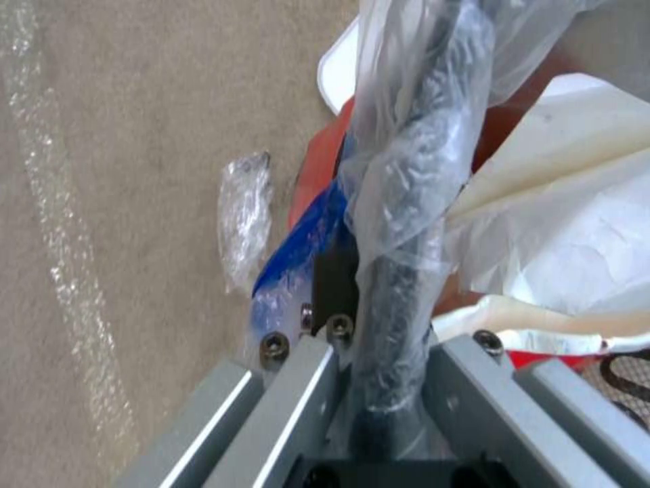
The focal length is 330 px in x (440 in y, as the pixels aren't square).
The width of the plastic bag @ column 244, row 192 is 2.6 in.
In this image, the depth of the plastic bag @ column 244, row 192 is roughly 16.7 in.
